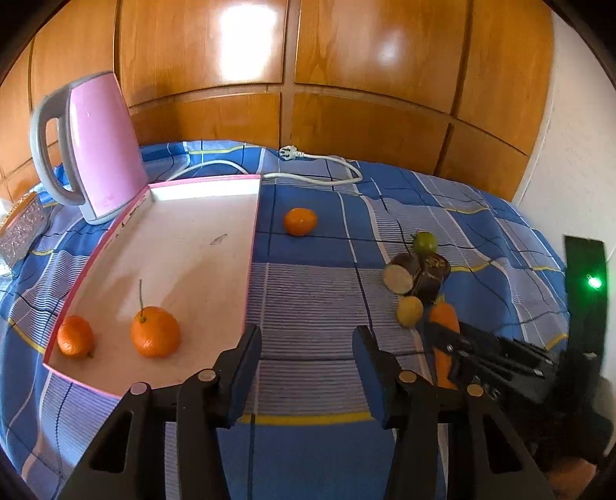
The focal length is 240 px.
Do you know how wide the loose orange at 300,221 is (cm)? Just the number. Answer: 4.0
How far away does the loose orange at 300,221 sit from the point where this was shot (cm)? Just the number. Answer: 26.1
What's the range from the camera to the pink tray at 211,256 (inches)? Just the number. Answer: 9.1
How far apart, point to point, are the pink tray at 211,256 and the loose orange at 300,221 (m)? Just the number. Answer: 0.104
